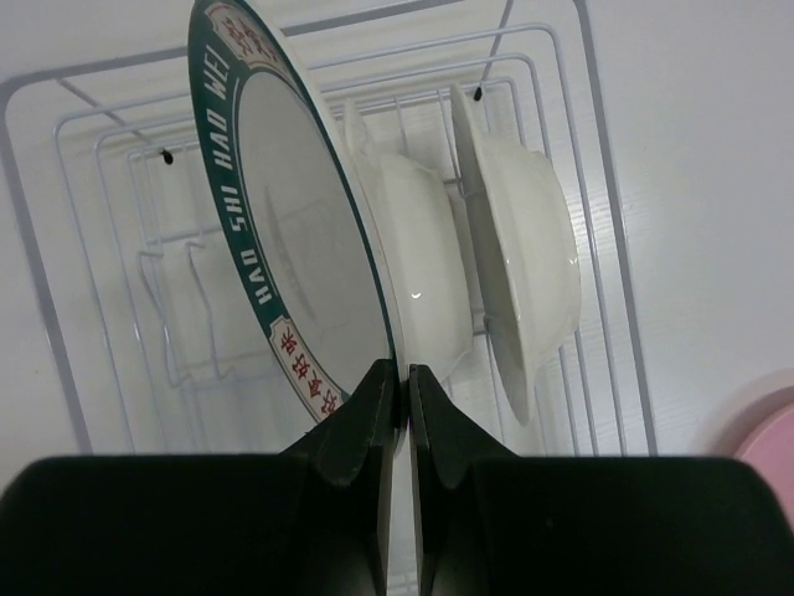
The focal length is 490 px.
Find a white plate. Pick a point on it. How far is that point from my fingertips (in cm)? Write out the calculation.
Where the fingertips would meet: pixel (396, 375), depth ≈ 14.9 cm
White plate: pixel (519, 220), depth ≈ 19.9 cm
Ahead = object depth − fingertip depth = 19.9 − 14.9 = 5.0 cm
Right of the fingertips ≈ 4.9 cm
Down from the fingertips ≈ -5.6 cm
Total distance = √(ahead² + right² + down²) = √(5.0² + 4.9² + (-5.6)²) = 9.0 cm
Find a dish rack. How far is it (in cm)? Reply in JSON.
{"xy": [166, 365], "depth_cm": 36.5}
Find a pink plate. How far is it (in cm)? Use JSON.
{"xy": [767, 450], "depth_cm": 37.2}
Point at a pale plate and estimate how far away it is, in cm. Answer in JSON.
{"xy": [290, 199], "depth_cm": 20.7}
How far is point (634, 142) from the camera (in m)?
0.359
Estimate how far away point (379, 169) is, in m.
0.213
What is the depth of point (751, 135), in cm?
35.8
